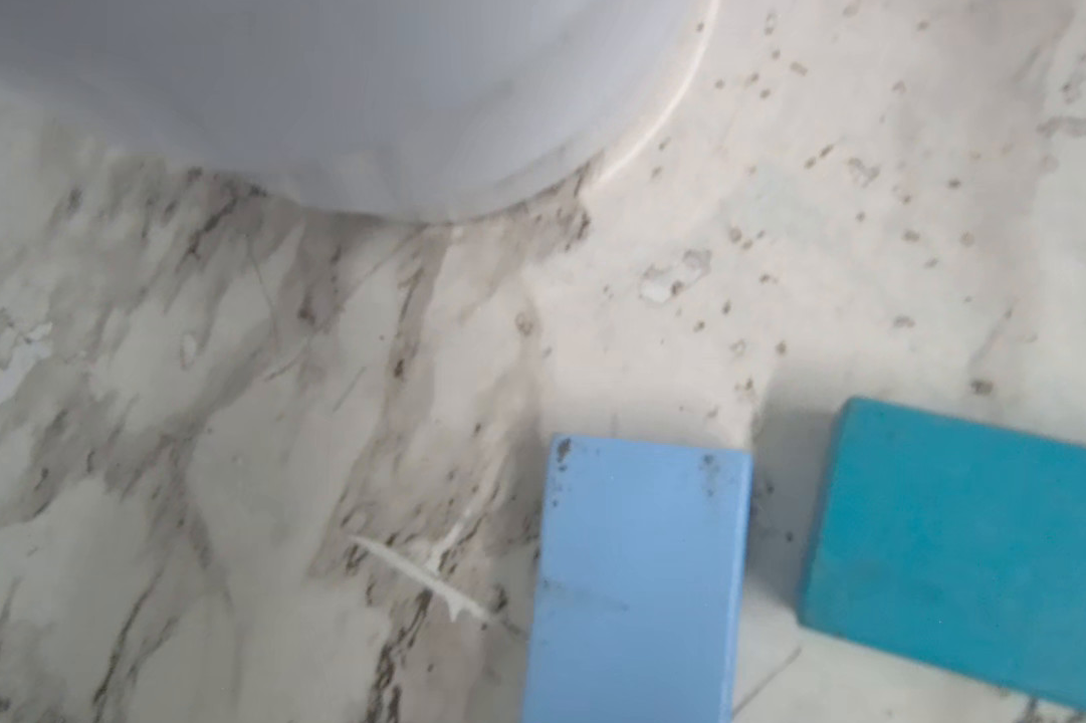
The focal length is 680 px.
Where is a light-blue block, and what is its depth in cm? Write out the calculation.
Position in the image: (646, 508)
Edge pixels: (527, 682), (730, 702)
Size in pixels = √((730 - 527)² + (702 - 682)²) = 204 px
Physical size ≈ 2.7 cm
Depth = focal length · physical size / size in pixels = 680 · 2.7 / 204 = 9.0 cm
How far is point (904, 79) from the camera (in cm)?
10.6
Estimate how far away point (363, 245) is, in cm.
12.3
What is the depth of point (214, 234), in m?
0.13
